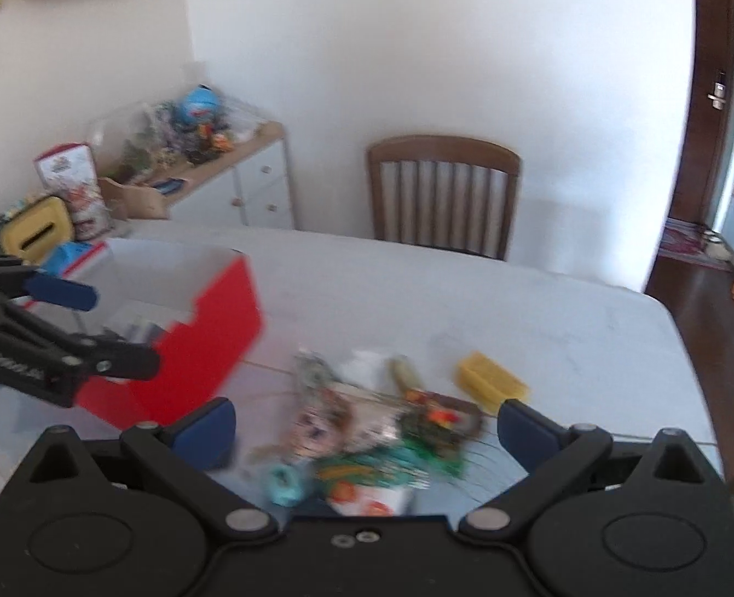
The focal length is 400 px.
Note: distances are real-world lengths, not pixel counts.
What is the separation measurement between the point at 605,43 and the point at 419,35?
538 mm

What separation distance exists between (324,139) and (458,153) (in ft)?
1.497

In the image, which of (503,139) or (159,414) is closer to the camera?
(159,414)

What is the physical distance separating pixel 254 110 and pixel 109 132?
1.757 feet

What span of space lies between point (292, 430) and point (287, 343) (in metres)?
0.150

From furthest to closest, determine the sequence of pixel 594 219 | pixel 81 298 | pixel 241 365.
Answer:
pixel 594 219
pixel 241 365
pixel 81 298

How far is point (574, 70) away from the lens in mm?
907

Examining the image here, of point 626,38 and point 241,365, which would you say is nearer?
point 241,365

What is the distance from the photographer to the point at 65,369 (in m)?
0.126

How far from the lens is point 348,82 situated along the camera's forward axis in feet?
3.733

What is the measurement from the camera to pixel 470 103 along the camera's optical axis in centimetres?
107.1

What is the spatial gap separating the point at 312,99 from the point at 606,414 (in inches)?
47.84

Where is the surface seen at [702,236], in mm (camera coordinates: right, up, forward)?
(2327, 442, 2095)

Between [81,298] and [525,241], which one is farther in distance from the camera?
[525,241]

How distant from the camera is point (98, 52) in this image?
821mm

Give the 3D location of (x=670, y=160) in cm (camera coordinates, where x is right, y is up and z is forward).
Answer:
(92.9, 42.9, 94.0)

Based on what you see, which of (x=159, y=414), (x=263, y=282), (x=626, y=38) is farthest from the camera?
(x=626, y=38)

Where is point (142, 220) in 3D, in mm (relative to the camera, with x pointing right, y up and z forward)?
(-521, 183, 832)

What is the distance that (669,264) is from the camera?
1.960m

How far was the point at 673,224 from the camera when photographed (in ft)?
7.505

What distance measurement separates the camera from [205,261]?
0.471 metres

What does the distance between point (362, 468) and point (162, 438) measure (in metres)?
0.234

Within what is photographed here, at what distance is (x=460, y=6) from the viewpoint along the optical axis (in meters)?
0.904
